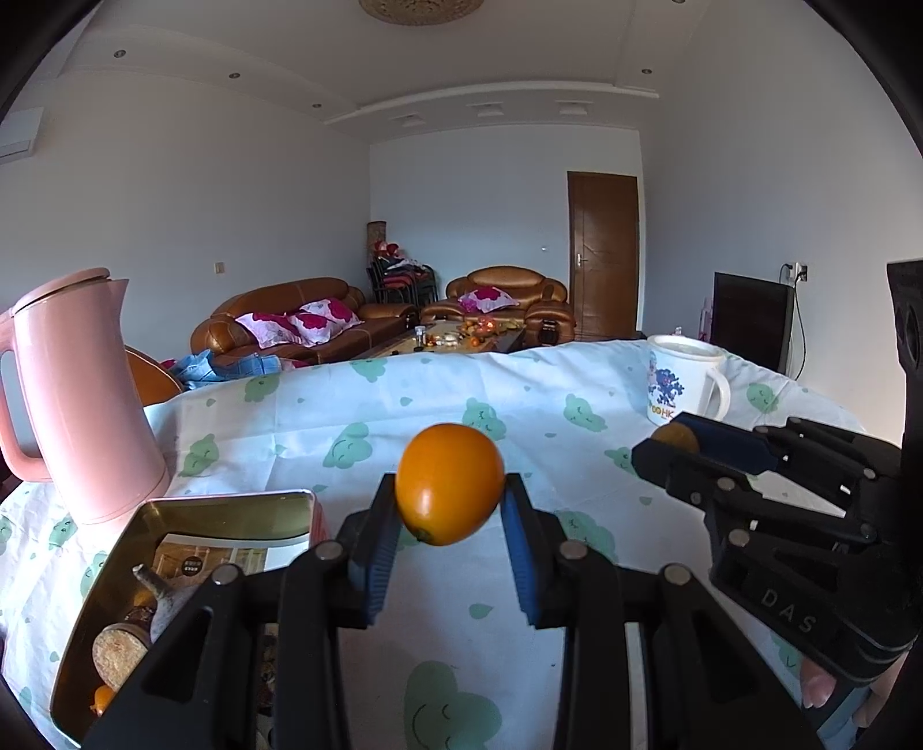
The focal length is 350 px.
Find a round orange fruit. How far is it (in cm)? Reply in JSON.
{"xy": [450, 477], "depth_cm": 9.8}
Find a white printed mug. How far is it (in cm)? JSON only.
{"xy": [684, 373], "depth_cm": 32.1}
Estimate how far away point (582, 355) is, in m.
0.447
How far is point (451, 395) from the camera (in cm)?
40.1
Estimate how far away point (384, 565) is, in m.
0.085
